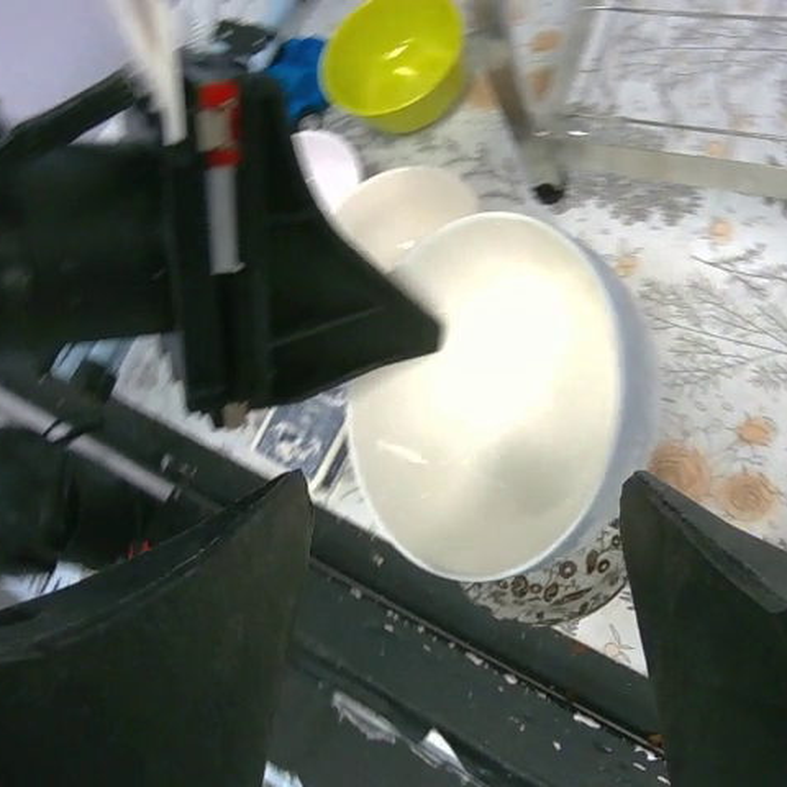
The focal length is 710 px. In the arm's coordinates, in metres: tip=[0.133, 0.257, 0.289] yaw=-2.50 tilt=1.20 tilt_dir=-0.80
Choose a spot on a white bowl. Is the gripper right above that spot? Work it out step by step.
White bowl: at (502, 427)
Going straight down, the gripper lands at: (559, 536)
Offset right in the picture ≈ -0.027 m
Offset up in the picture ≈ 0.046 m
Picture right, in the arm's axes = (cos(yaw), sin(yaw)) = (cos(-2.50), sin(-2.50)) = (-0.801, -0.598)
Picture up, in the arm's axes = (-sin(yaw), cos(yaw)) = (0.598, -0.801)
Move = offset right · picture right + offset up · picture up = -0.027 · (-0.801, -0.598) + 0.046 · (0.598, -0.801) = (0.049, -0.021) m
New position = tip + move = (0.133, 0.257) + (0.049, -0.021) = (0.182, 0.236) m
Length of the move = √(0.049² + (-0.021)²) = 0.053 m
Lined up (within 0.02 m)? 0.053 ≥ 0.02, so no
